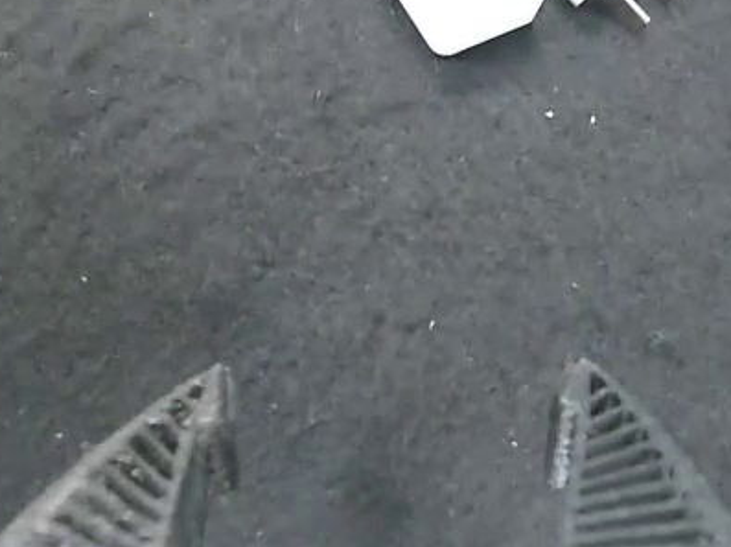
- How far is point <573, 26> from where the picture was taken?
- Around 20.1 centimetres.
- How far from the camera would you say point <94, 514> is?
- Around 9.5 centimetres.
- Now find how far point <556, 214> is from point <573, 26>.
- Around 4.8 centimetres.
- Need depth of point <623, 72> from the camera.
- Around 19.8 centimetres.
